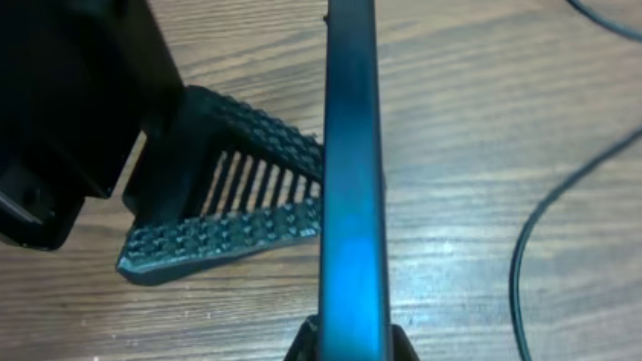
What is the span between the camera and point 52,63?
0.12 m

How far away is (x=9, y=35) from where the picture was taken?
0.11 m

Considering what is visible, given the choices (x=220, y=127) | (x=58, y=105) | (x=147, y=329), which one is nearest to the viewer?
(x=58, y=105)

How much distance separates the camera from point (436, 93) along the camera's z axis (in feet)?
1.05

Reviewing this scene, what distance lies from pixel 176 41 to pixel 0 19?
10.25 inches

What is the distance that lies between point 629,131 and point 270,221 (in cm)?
26.3

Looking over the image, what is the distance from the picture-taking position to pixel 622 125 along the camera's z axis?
297 mm

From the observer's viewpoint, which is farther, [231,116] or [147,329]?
[147,329]

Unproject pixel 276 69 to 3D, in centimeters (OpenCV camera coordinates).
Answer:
(-2.9, -7.6, 33.8)

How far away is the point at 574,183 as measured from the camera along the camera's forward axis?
11.36 inches

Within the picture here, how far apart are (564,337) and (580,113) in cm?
14.0

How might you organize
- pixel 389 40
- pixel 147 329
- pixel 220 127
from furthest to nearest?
1. pixel 389 40
2. pixel 147 329
3. pixel 220 127

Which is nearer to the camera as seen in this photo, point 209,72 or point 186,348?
point 186,348

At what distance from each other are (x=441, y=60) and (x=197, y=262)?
242 mm

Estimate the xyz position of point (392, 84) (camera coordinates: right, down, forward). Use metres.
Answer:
(0.048, -0.064, 0.325)

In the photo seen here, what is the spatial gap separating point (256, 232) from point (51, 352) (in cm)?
21.6

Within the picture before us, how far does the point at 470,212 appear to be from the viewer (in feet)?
0.95

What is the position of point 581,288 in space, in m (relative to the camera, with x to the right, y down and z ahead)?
(0.148, 0.061, 0.268)

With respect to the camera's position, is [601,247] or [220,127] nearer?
[220,127]

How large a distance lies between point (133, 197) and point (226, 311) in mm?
153

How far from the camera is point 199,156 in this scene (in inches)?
6.21

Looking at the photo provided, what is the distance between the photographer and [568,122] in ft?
0.99

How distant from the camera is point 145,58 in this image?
0.15m
